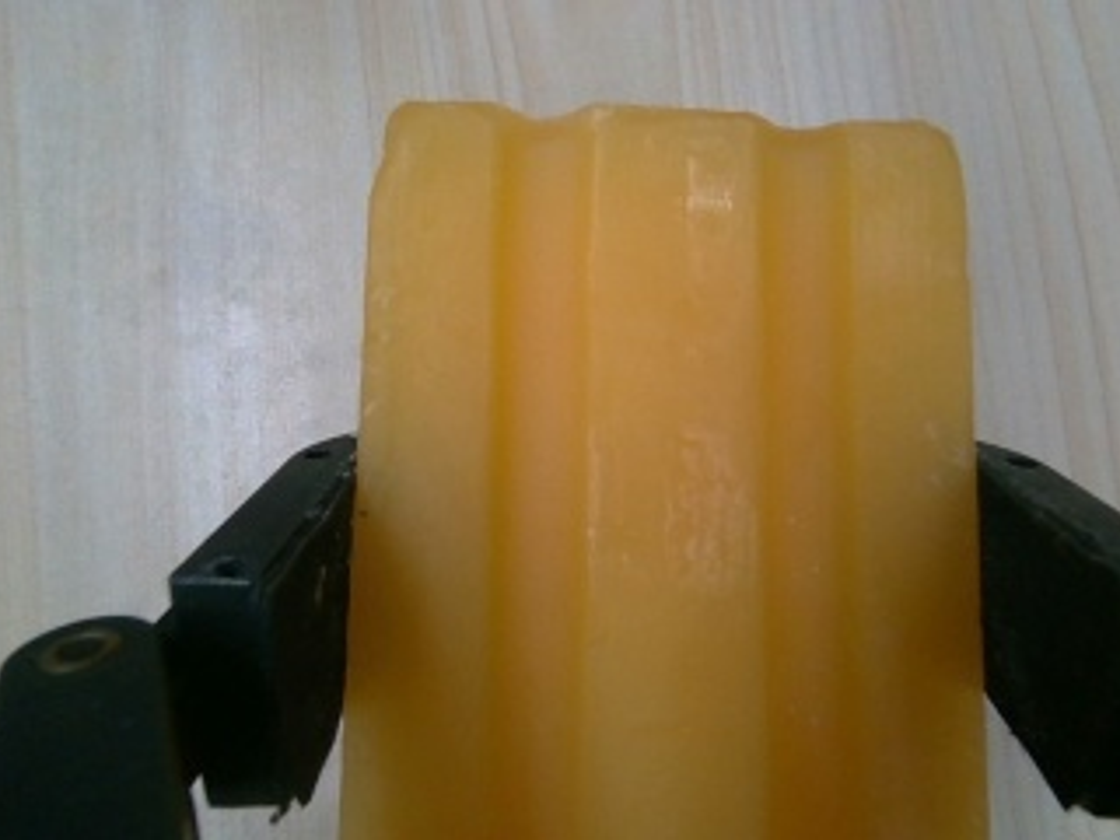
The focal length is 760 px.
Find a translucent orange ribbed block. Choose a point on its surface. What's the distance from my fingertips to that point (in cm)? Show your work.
Where the fingertips would meet: at (640, 463), depth ~ 11.2 cm
Translucent orange ribbed block: at (666, 617), depth ~ 7.8 cm
Ahead = object depth - fingertip depth = 7.8 - 11.2 = -3.4 cm
Right of the fingertips ~ 0.0 cm
Down from the fingertips ~ 1.4 cm
Total distance = sqrt(ahead**2 + right**2 + down**2) = sqrt((-3.4)**2 + 0.0**2 + 1.4**2) = 3.7 cm
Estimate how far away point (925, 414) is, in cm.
8.2
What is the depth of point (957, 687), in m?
0.080
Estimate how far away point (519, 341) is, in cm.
8.4
